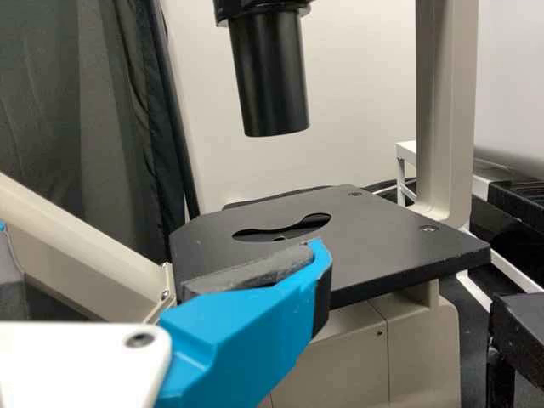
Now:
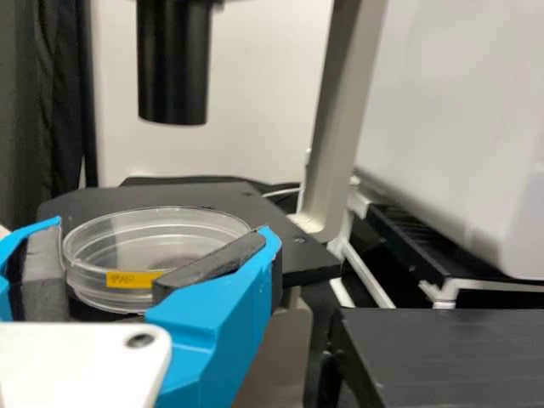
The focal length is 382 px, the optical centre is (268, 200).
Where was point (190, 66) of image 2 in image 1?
[287, 72]
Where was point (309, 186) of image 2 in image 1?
[422, 175]
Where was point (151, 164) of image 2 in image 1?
[245, 190]
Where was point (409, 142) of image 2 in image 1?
[528, 103]
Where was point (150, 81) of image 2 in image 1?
[251, 96]
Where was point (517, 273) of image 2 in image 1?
out of view
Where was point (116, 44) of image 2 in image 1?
[196, 86]
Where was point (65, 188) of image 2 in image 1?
[174, 224]
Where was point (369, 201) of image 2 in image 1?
[488, 180]
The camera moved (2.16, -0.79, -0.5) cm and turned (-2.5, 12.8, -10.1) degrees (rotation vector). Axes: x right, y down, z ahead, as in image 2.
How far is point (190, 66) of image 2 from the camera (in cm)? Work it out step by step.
Same point in image 1: (287, 72)
Lens distortion: small
Without the rotation = (287, 72) rotated by (2.5, -12.8, 10.1) degrees = (225, 50)
Shift in x = 225 - 190 = 35 px
Pixels from centre = 225 - 268 = -43 px
Depth = (focal length * move right - pixels from centre * move ahead) / shift = (382 * 2.16 - (-43) * (-0.5)) / 35 = (825.12 - 21.5) / 35 = 803.62 / 35 = 23.0 cm
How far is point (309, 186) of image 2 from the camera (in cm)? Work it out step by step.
Same point in image 1: (422, 175)
Lens distortion: small
Without the rotation = (422, 175) rotated by (2.5, -12.8, 10.1) degrees = (333, 179)
Shift in x = 333 - 309 = 24 px
Pixels from centre = 333 - 268 = 65 px
Depth = (focal length * move right - pixels from centre * move ahead) / shift = (382 * 2.16 - 65 * (-0.5)) / 24 = (825.12 - (-32.5)) / 24 = 857.62 / 24 = 35.7 cm
